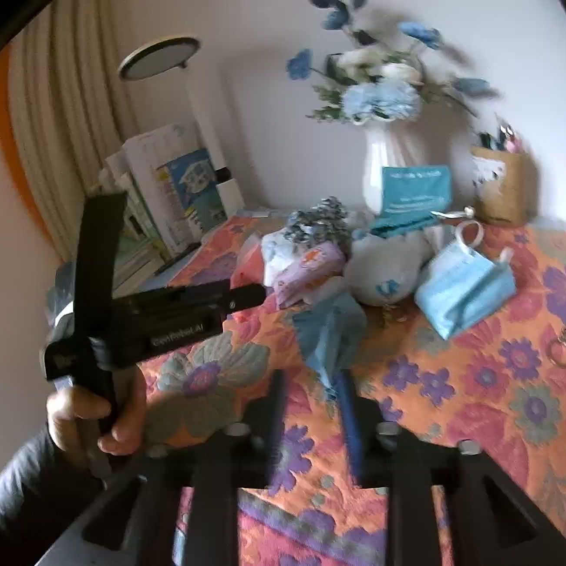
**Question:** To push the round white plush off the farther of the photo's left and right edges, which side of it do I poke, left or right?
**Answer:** Right.

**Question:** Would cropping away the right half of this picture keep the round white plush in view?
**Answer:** No.

